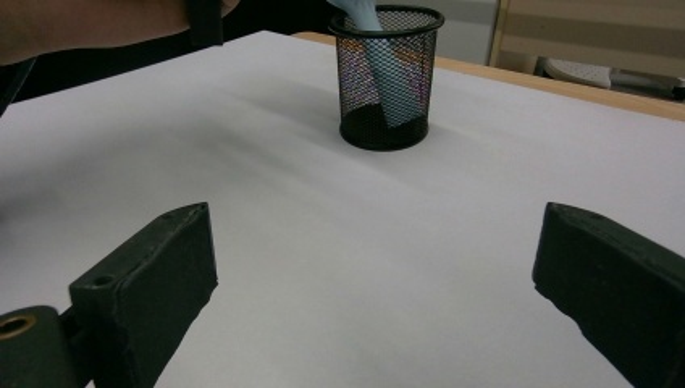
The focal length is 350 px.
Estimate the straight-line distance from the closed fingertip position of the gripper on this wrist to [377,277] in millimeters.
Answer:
98

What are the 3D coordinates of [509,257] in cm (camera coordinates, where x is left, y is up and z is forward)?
(-9.9, -3.8, 20.6)

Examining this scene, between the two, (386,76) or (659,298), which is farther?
(386,76)

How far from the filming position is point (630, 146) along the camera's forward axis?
287 mm

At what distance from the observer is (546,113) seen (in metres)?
0.34

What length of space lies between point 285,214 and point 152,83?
0.35 meters

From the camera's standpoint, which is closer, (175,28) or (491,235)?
(491,235)

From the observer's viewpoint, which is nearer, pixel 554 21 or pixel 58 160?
pixel 58 160

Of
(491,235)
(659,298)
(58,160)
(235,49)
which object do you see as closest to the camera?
(659,298)

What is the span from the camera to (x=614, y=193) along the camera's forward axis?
9.61 inches

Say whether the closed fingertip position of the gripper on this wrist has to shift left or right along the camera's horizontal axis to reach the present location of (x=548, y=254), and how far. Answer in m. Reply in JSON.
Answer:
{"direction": "right", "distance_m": 0.041}

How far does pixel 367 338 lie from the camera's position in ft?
0.56

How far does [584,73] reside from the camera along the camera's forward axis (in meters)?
1.70

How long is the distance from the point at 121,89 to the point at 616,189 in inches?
21.40

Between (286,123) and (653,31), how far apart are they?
129.6 cm

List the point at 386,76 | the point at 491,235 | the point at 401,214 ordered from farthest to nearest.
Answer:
the point at 386,76, the point at 401,214, the point at 491,235

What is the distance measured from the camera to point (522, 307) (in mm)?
180

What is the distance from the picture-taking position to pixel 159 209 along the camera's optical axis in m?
0.26

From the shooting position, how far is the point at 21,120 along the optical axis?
15.69 inches

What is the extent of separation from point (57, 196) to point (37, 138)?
0.442 ft

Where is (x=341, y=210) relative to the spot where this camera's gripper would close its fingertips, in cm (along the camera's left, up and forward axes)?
(0.9, -0.6, 13.5)

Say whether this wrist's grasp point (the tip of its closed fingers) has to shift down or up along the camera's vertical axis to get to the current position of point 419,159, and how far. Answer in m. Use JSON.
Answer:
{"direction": "up", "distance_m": 0.035}

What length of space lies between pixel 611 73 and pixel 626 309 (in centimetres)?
218.3

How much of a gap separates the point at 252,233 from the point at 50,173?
21.6 centimetres

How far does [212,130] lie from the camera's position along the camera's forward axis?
1.165ft

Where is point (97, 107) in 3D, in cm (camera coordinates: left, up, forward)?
(29.3, 10.3, 41.8)

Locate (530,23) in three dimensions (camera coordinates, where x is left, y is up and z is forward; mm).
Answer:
(-689, 620, 1272)
